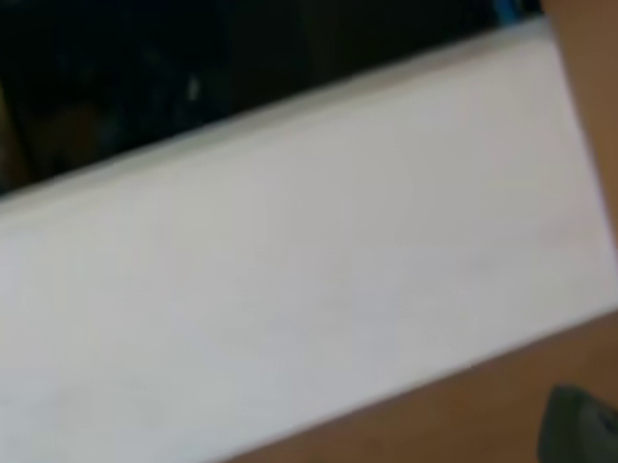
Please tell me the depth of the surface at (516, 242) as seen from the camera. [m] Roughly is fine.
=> about 0.78 metres
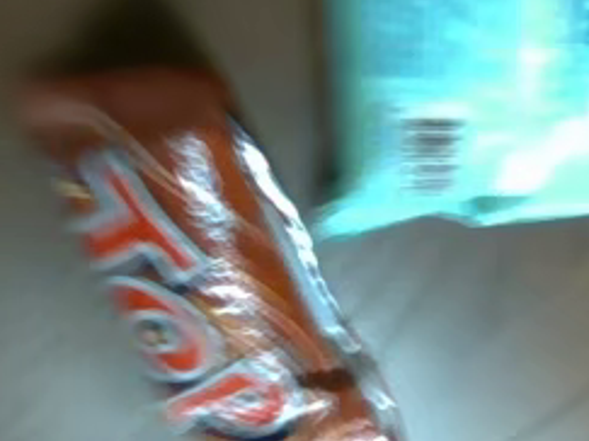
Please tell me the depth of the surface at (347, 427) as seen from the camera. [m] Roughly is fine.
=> about 0.22 metres
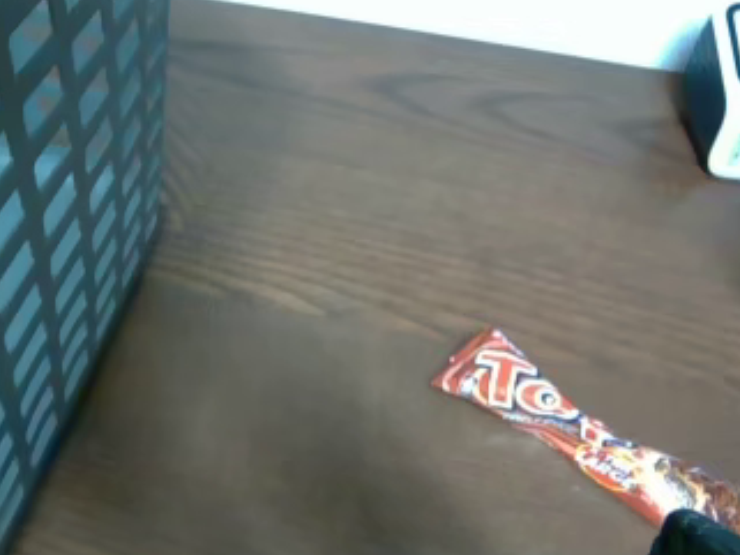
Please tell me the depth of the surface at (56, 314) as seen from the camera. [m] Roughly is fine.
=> about 0.29 metres
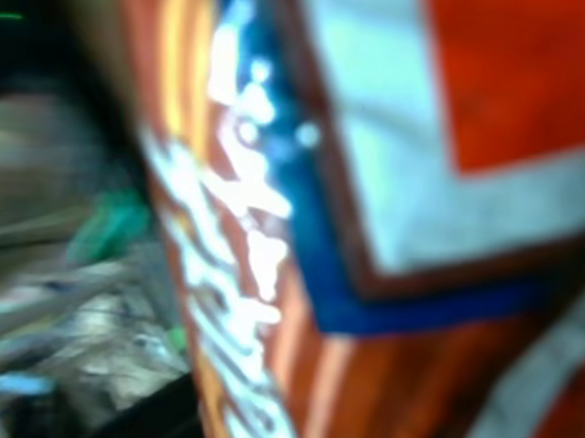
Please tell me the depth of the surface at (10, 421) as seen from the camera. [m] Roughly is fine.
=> about 1.16 metres
